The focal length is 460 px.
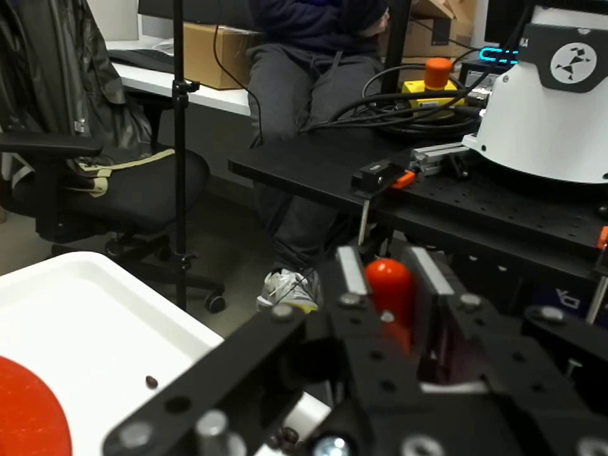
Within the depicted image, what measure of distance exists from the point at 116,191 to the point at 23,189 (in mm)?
235

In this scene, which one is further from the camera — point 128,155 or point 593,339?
point 128,155

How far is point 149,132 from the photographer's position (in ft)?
4.845

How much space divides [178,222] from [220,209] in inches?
58.08

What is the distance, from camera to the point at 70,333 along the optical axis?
15.01 inches

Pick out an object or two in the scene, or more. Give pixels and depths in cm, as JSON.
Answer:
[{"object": "red handle", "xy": [389, 286], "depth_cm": 15.1}]

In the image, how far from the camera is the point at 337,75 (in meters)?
1.214

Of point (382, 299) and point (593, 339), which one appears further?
point (382, 299)

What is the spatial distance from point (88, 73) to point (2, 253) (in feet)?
2.885

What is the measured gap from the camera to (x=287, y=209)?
1204 mm

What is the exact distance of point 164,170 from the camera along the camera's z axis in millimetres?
1364

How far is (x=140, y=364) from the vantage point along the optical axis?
0.359m

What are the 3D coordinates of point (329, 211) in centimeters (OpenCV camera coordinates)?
(6.2, -4.2, 116.9)

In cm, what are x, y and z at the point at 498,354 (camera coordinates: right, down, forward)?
(4.1, 2.7, 10.0)

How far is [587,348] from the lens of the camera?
0.110 meters

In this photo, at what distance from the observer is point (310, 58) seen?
4.164 feet

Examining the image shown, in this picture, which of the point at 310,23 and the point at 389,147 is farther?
the point at 310,23

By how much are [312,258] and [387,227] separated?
730 millimetres
